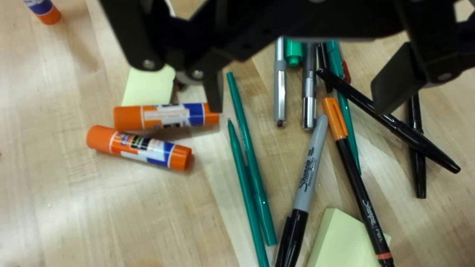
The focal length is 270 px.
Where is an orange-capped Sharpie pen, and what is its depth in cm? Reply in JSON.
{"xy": [357, 181], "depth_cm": 20.6}
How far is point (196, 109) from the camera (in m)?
0.211
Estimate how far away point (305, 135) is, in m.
0.228
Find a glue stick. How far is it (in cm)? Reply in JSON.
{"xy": [163, 115], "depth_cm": 20.7}
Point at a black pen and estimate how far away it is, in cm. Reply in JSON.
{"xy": [415, 139], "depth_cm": 21.1}
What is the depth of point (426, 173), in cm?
22.5
